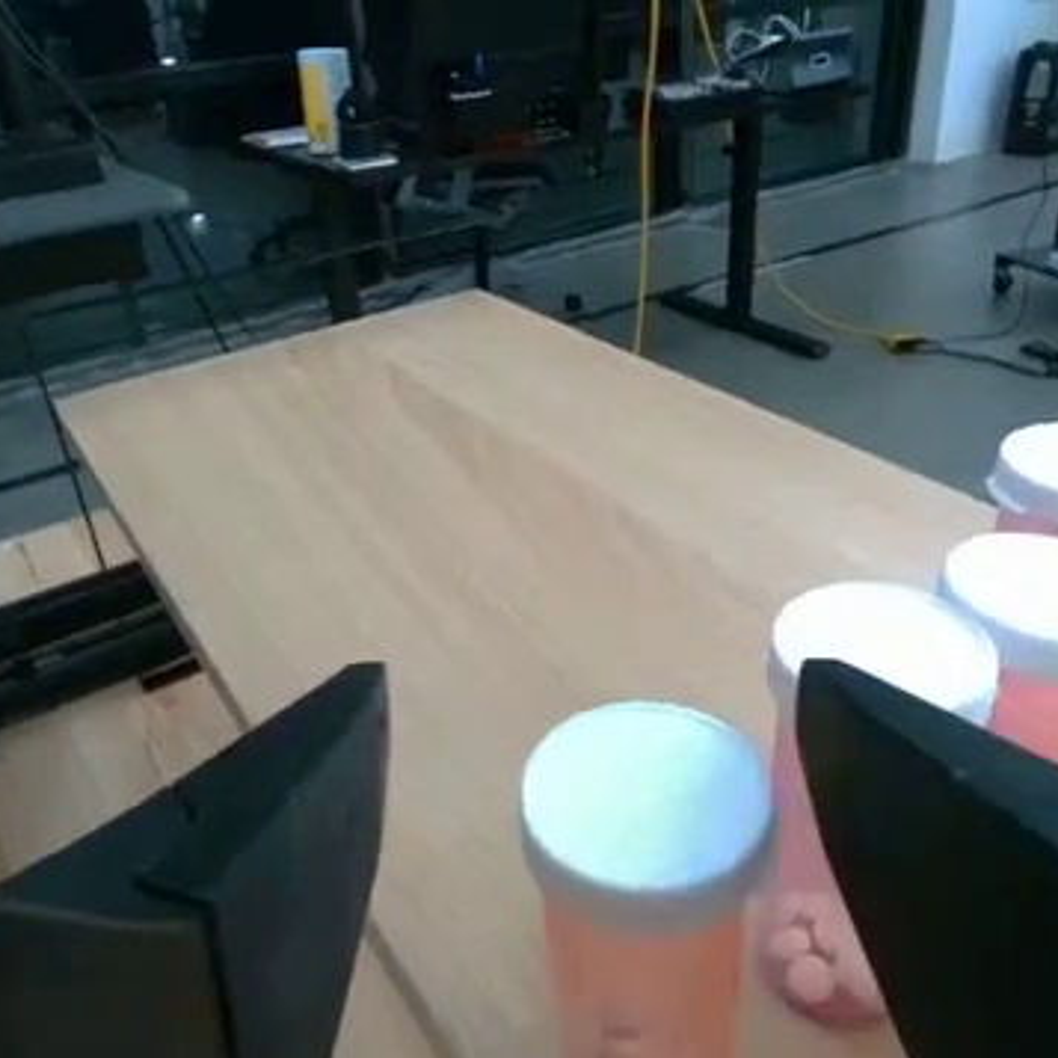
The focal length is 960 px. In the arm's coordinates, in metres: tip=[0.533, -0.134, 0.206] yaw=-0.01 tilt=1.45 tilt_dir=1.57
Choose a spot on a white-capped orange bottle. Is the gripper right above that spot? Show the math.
White-capped orange bottle: at (644, 863)
Spot straight below the gripper: (610, 710)
Error right in the picture ≈ 0.002 m
Error up in the picture ≈ -0.020 m
Picture right, in the arm's axes = (cos(yaw), sin(yaw)) = (cos(-0.01), sin(-0.01)) = (1.000, -0.010)
Picture up, in the arm's axes = (-sin(yaw), cos(yaw)) = (0.010, 1.000)
Move = error right · picture right + error up · picture up = 0.002 · (1.000, -0.010) + (-0.020) · (0.010, 1.000) = (0.002, -0.020) m
New position = tip + move = (0.533, -0.134) + (0.002, -0.020) = (0.535, -0.154) m
Distance to move = √(0.002² + (-0.020)²) = 0.02010 m
Lined up (within 0.02 m)? 0.02010 ≥ 0.02, so no
